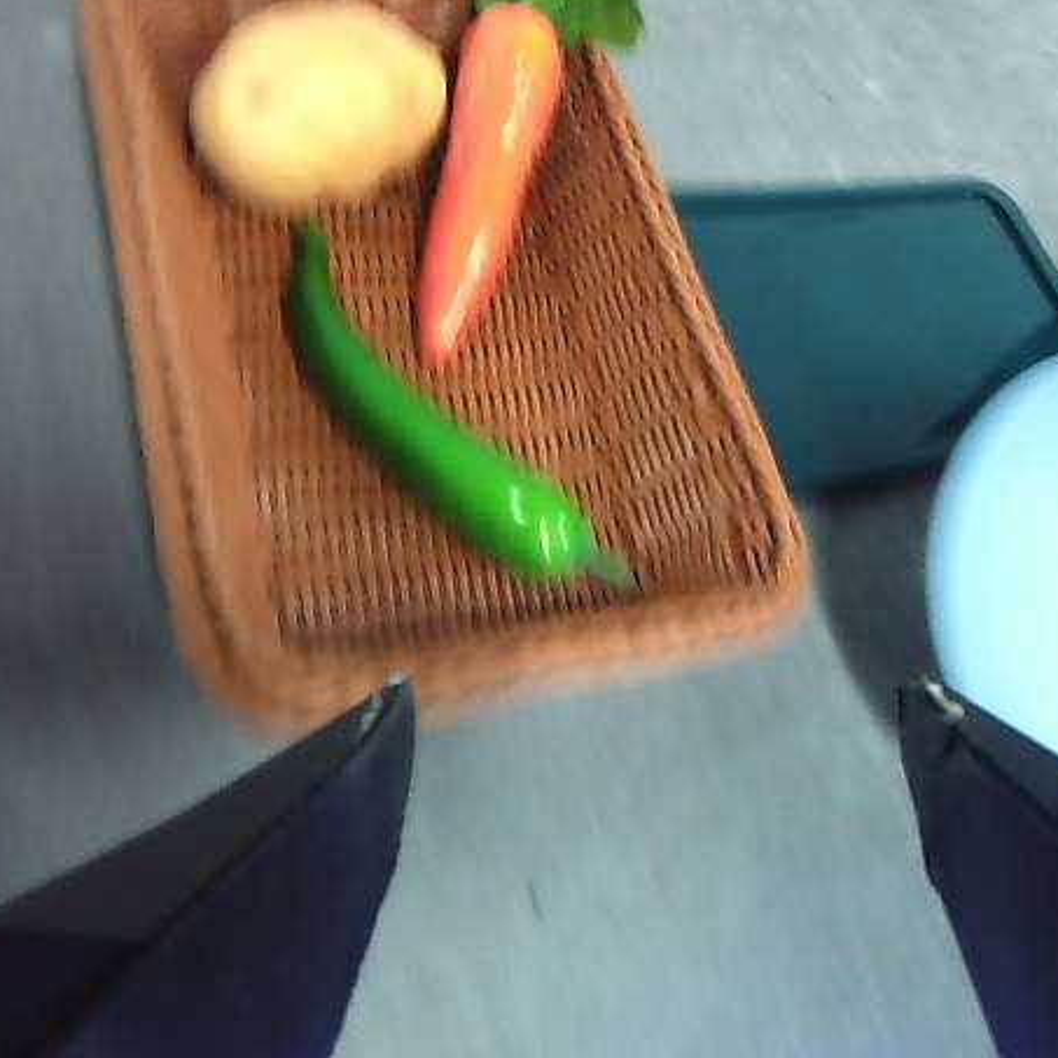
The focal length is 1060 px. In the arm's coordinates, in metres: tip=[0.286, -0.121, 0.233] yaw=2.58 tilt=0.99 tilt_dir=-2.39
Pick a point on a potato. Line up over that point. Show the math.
Potato: pixel (321, 99)
Going straight down, the gripper lands at: (387, 992)
Gap right in the image ~ -0.071 m
Gap up in the image ~ 0.263 m
Image right, in the arm's axes = (cos(yaw), sin(yaw)) = (cos(2.58), sin(2.58)) = (-0.846, 0.533)
Image up, in the arm's axes = (-sin(yaw), cos(yaw)) = (-0.533, -0.846)
Move = gap right * image right + gap up * image up = -0.071 * (-0.846, 0.533) + 0.263 * (-0.533, -0.846) = (-0.080, -0.260) m
Target = tip + move = (0.286, -0.121) + (-0.080, -0.260) = (0.206, -0.381) m
Length of the move = sqrt((-0.080)**2 + (-0.260)**2) = 0.272 m
Lined up before moving (within 0.02 m)? 0.272 >= 0.02, so no
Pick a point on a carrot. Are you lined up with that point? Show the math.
Carrot: pixel (568, 1)
Going straight down, the gripper lands at: (387, 992)
Gap right in the image ~ 0.007 m
Gap up in the image ~ 0.336 m
Image right, in the arm's axes = (cos(yaw), sin(yaw)) = (cos(2.58), sin(2.58)) = (-0.846, 0.533)
Image up, in the arm's axes = (-sin(yaw), cos(yaw)) = (-0.533, -0.846)
Move = gap right * image right + gap up * image up = 0.007 * (-0.846, 0.533) + 0.336 * (-0.533, -0.846) = (-0.185, -0.281) m
Target = tip + move = (0.286, -0.121) + (-0.185, -0.281) = (0.101, -0.402) m
Length of the move = sqrt((-0.185)**2 + (-0.281)**2) = 0.336 m
Lined up (within 0.02 m)? 0.336 >= 0.02, so no
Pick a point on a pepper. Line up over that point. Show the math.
Pepper: pixel (512, 510)
Going straight down, the gripper lands at: (387, 992)
Gap right in the image ~ 0.014 m
Gap up in the image ~ 0.136 m
Image right, in the arm's axes = (cos(yaw), sin(yaw)) = (cos(2.58), sin(2.58)) = (-0.846, 0.533)
Image up, in the arm's axes = (-sin(yaw), cos(yaw)) = (-0.533, -0.846)
Move = gap right * image right + gap up * image up = 0.014 * (-0.846, 0.533) + 0.136 * (-0.533, -0.846) = (-0.084, -0.108) m
Target = tip + move = (0.286, -0.121) + (-0.084, -0.108) = (0.202, -0.229) m
Length of the move = sqrt((-0.084)**2 + (-0.108)**2) = 0.137 m
Lined up before moving (within 0.02 m)? 0.137 >= 0.02, so no
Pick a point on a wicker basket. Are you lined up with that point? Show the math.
Wicker basket: pixel (314, 585)
Going straight down, the gripper lands at: (387, 992)
Gap right in the image ~ -0.042 m
Gap up in the image ~ 0.113 m
Image right, in the arm's axes = (cos(yaw), sin(yaw)) = (cos(2.58), sin(2.58)) = (-0.846, 0.533)
Image up, in the arm's axes = (-sin(yaw), cos(yaw)) = (-0.533, -0.846)
Move = gap right * image right + gap up * image up = -0.042 * (-0.846, 0.533) + 0.113 * (-0.533, -0.846) = (-0.025, -0.118) m
Target = tip + move = (0.286, -0.121) + (-0.025, -0.118) = (0.261, -0.239) m
Length of the move = sqrt((-0.025)**2 + (-0.118)**2) = 0.121 m
Lined up (within 0.02 m)? 0.121 >= 0.02, so no
